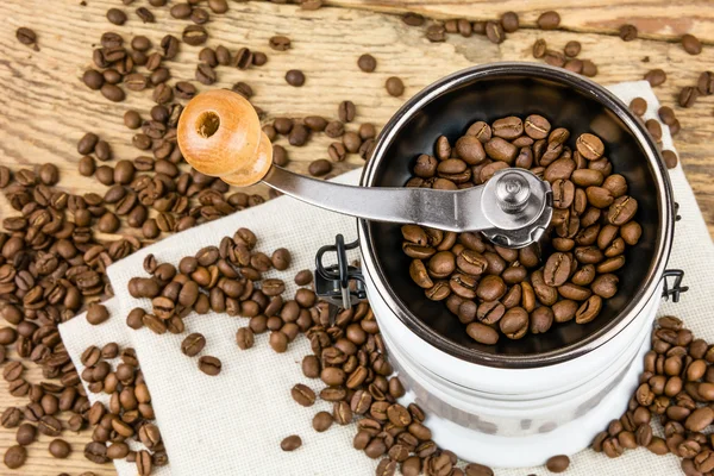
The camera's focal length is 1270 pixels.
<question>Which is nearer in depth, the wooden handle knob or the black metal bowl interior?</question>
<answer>wooden handle knob</answer>
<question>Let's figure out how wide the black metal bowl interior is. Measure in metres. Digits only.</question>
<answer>0.10</answer>
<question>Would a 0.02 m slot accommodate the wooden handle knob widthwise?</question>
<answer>no</answer>
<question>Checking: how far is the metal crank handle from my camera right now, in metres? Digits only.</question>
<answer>0.40</answer>
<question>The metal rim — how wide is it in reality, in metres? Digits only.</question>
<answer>0.10</answer>
